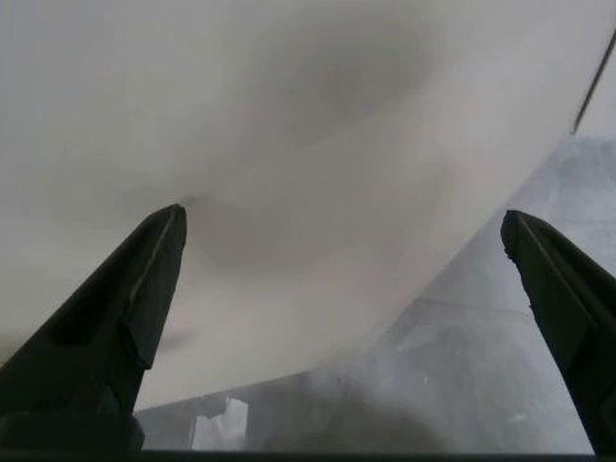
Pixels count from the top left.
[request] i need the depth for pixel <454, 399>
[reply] 60.3 centimeters
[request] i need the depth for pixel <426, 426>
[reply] 60.9 centimeters
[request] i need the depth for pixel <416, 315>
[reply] 66.1 centimeters
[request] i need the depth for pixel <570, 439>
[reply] 53.1 centimeters
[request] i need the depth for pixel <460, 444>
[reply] 58.5 centimeters
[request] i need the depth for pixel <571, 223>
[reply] 59.8 centimeters
